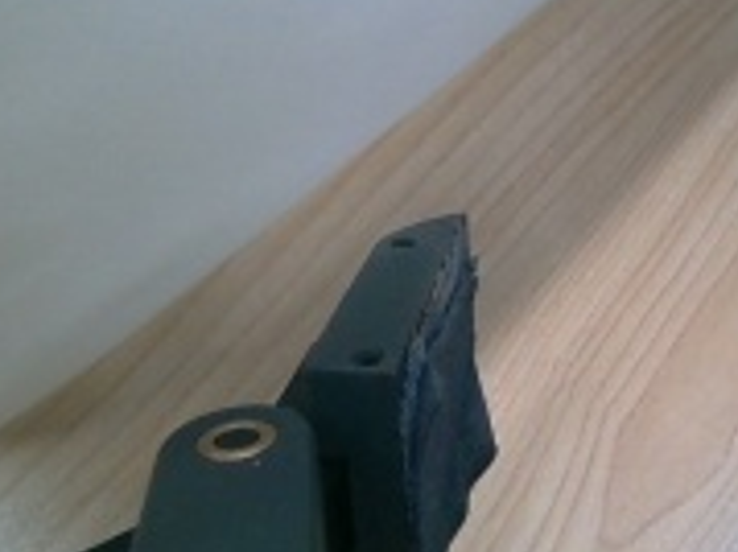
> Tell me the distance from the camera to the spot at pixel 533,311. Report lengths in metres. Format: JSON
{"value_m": 0.185}
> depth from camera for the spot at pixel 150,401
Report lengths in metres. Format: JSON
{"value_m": 0.170}
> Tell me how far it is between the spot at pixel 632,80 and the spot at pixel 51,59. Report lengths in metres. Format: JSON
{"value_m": 0.143}
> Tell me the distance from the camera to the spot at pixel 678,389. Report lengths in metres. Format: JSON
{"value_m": 0.181}
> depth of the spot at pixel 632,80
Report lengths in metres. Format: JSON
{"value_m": 0.213}
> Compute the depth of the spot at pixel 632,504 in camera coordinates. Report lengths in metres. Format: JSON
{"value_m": 0.170}
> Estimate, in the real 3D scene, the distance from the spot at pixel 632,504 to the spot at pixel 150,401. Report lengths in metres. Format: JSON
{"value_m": 0.092}
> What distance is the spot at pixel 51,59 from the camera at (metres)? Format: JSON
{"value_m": 0.114}
